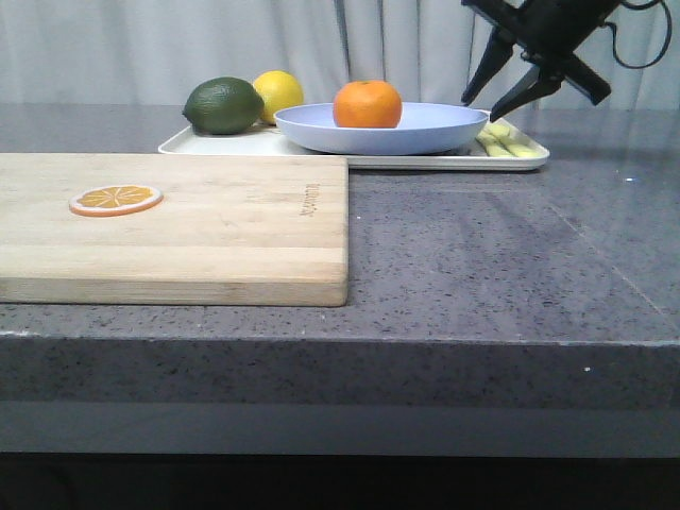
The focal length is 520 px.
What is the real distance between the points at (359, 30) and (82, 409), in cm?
66.7
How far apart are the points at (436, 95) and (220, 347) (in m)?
0.675
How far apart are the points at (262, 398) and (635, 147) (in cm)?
81.1
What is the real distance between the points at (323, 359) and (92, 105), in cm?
76.3
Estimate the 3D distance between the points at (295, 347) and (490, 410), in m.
0.116
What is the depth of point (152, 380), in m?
0.253
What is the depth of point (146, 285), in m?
0.261
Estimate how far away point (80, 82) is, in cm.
82.2
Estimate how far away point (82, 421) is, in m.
0.286
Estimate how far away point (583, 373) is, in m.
0.247
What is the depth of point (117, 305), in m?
0.266
